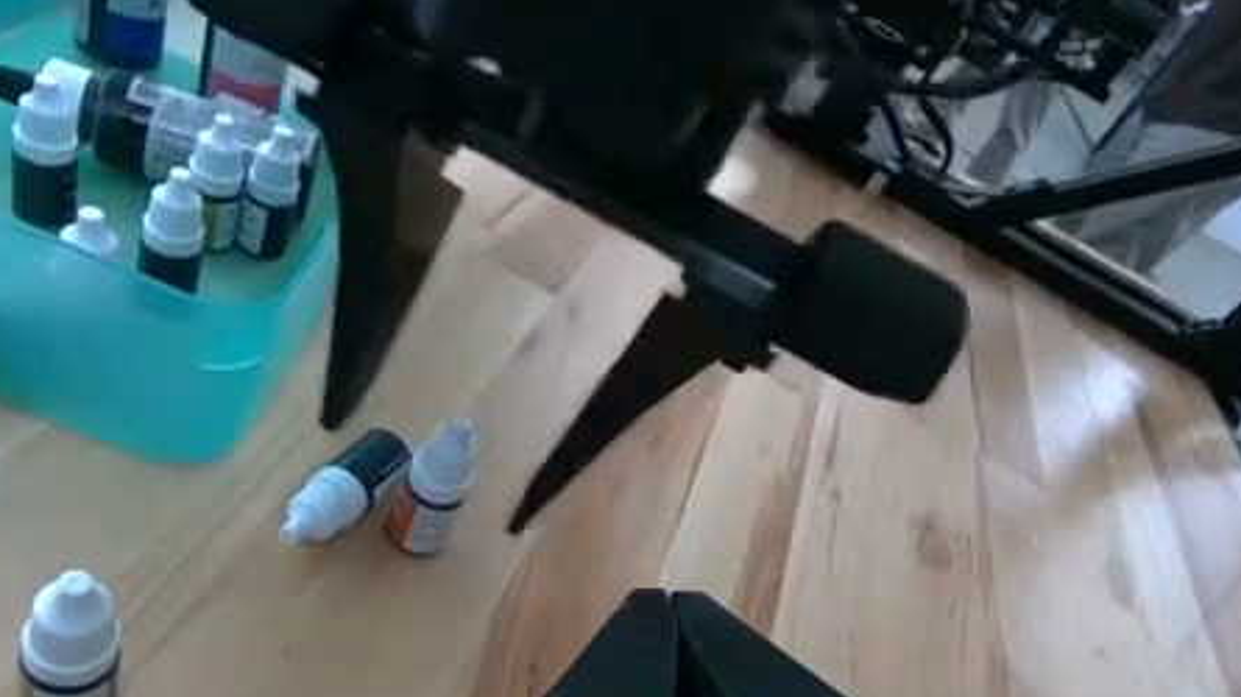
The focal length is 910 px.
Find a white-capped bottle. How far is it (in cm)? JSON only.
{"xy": [216, 163], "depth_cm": 31.5}
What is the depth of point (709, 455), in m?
0.376
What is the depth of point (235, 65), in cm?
38.1
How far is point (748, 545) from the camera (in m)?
0.347
